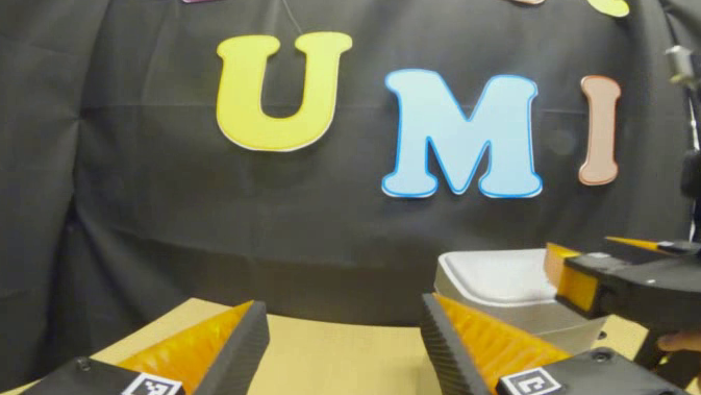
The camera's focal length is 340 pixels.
(1) How far does the camera sit from the spot at pixel <118, 116>?
Solution: The spot at pixel <118, 116> sits about 776 millimetres away.
(2) How far into the scene is the spot at pixel <223, 179>, counting from the camera?
Solution: Its depth is about 763 millimetres.
(3) What's the distance between the spot at pixel <403, 177> and the spot at pixel <334, 206>?
Solution: That's roughly 170 millimetres.
(4) Depth reading at the spot at pixel <516, 8>?
Solution: It's roughly 674 millimetres from the lens.
(5) Estimate, in the real 3D scene, the distance from the spot at pixel <516, 8> to the spot at pixel <118, 116>.
Solution: They're about 1180 millimetres apart.
(6) I'd like to know the distance between the spot at pixel <620, 150> and the spot at pixel <595, 66>.
Solution: Straight line: 274 millimetres.
(7) Please report the distance between the lens and the spot at pixel <334, 206>.
Solution: Approximately 750 millimetres.
